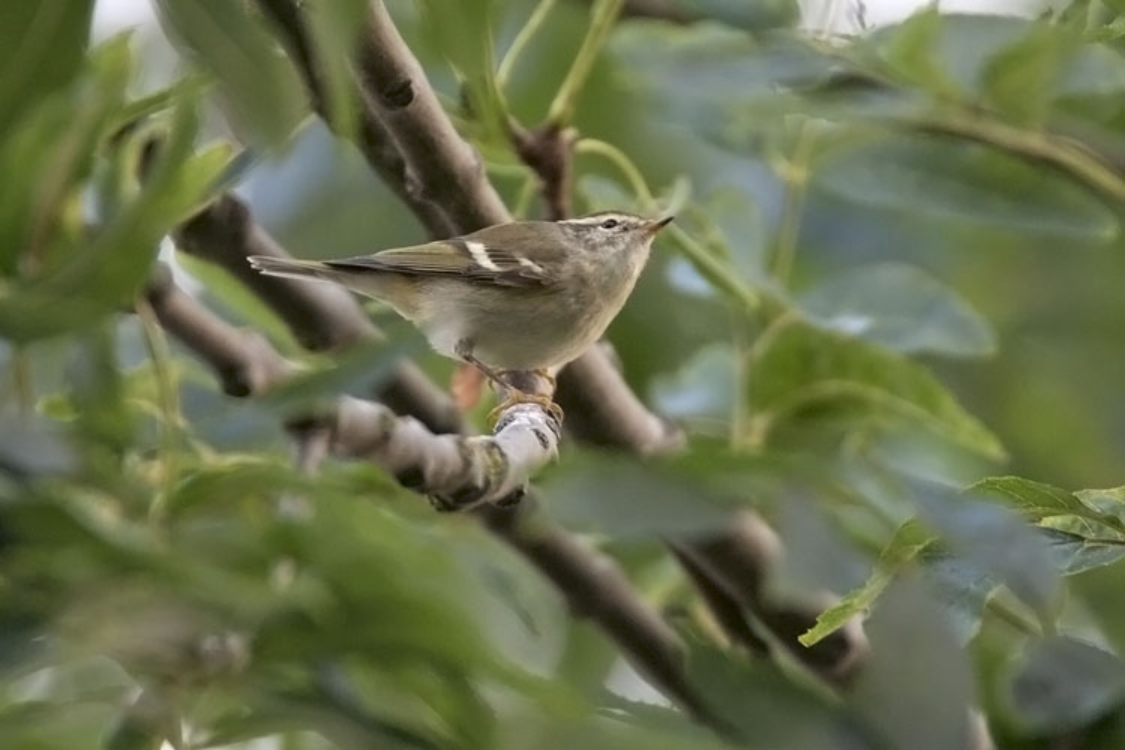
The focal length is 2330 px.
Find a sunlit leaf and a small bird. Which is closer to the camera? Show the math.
Sunlit leaf: pixel (854, 384), depth ≈ 61.6 cm
Small bird: pixel (504, 287), depth ≈ 69.8 cm
Compare the depths: 61.6 < 69.8
Closer: sunlit leaf
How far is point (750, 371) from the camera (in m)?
0.63
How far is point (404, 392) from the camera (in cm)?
55.6
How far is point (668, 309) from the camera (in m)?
0.76
